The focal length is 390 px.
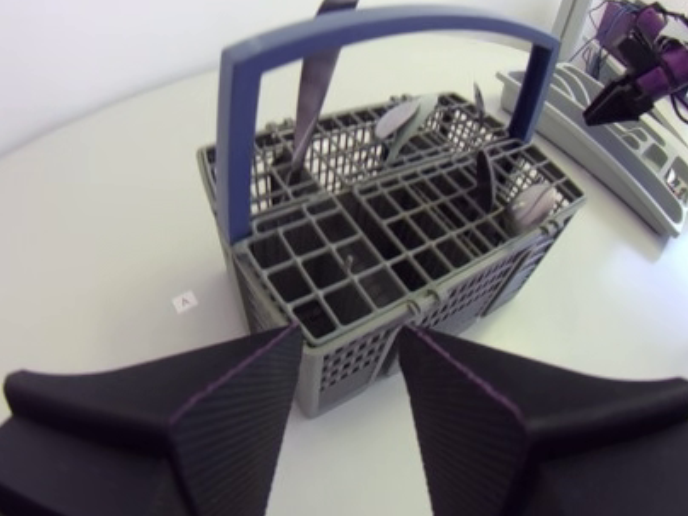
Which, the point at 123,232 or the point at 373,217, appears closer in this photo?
the point at 373,217

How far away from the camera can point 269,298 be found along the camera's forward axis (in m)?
0.16

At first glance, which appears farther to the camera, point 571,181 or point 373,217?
point 571,181

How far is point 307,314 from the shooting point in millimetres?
160

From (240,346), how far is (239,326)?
20.6 centimetres

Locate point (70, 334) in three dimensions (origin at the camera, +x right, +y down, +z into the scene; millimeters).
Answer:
(-219, 64, 249)

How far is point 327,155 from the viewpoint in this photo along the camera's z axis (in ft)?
0.72

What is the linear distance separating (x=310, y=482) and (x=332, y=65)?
9.48 inches

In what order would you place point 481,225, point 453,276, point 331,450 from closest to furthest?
point 453,276 < point 481,225 < point 331,450

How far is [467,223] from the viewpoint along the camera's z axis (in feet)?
0.64

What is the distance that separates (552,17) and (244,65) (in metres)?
1.48

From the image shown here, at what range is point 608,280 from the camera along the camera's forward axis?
0.34 meters

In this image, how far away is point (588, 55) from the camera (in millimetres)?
1109

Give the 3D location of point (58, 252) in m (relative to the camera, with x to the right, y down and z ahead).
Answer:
(-0.271, -0.001, 0.295)

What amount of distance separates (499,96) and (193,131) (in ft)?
1.59

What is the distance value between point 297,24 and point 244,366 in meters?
0.12

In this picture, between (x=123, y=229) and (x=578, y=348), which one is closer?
(x=578, y=348)

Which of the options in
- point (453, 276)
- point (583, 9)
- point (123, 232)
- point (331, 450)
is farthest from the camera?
point (583, 9)

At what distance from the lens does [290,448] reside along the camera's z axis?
0.23 metres

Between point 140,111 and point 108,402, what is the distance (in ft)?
1.72

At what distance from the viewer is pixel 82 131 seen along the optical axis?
0.41m

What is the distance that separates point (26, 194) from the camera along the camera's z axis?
335 mm

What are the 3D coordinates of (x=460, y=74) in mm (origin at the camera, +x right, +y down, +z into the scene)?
(207, -325, 608)
